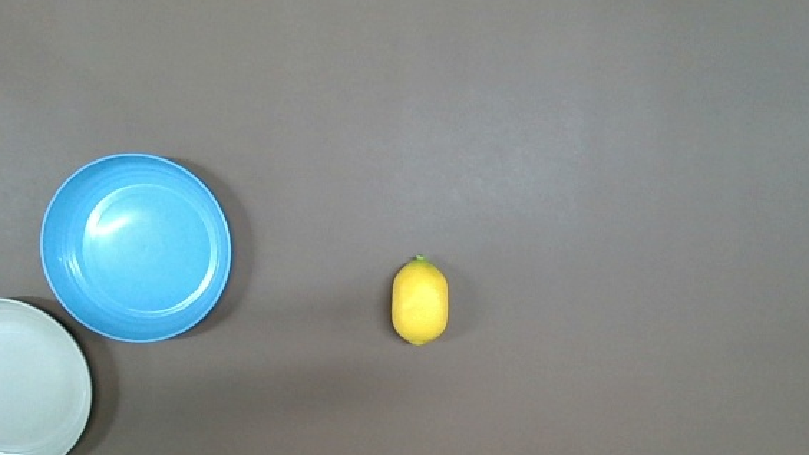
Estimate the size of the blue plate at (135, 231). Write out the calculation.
Real size: about 19.6 cm
Edge pixels: (68, 179), (204, 315)
Apparent size = sqrt((204 - 68)^2 + (315 - 179)^2) = 192 px
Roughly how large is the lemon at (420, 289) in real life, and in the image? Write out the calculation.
Real size: about 9.3 cm
Edge pixels: (420, 256), (420, 345)
Apparent size = 345 - 256 = 89 px
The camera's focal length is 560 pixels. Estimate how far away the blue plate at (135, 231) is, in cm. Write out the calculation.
Depth = focal length * real size / apparent size = 560 * 19.6 / 192 = 57.2 cm
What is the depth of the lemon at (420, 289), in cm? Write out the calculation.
Depth = focal length * real size / apparent size = 560 * 9.3 / 89 = 58.5 cm
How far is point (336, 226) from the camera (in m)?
0.606
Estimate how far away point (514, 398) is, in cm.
62.8
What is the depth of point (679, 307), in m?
0.622
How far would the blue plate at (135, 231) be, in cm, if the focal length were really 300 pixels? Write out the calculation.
Depth = focal length * real size / apparent size = 300 * 19.6 / 192 = 30.6 cm
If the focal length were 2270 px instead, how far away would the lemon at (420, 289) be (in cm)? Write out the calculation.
Depth = focal length * real size / apparent size = 2270 * 9.3 / 89 = 237.2 cm
